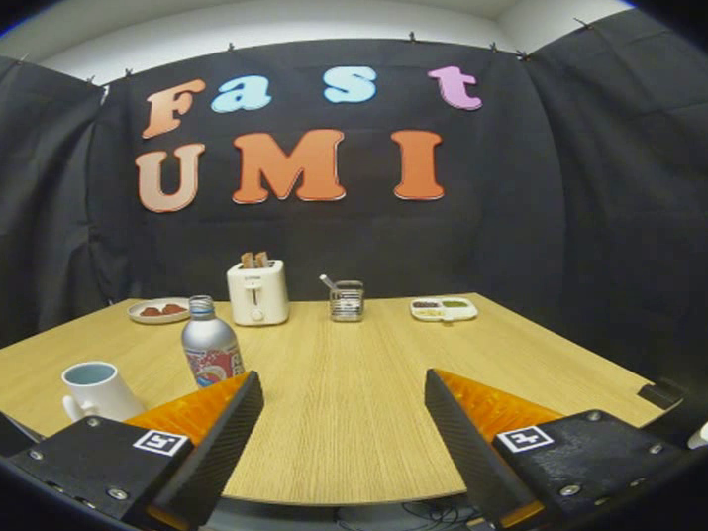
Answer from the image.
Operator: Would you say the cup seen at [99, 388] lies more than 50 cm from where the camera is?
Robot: No
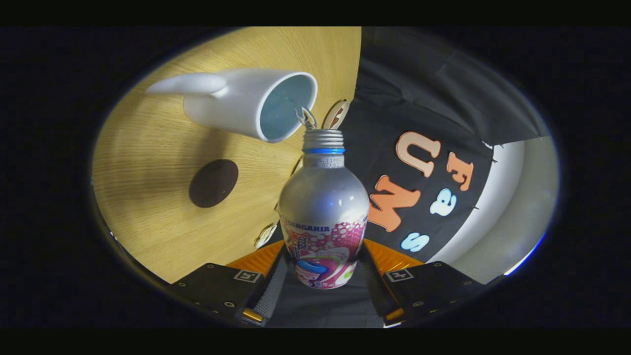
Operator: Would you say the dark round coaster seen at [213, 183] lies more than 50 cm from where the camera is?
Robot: No
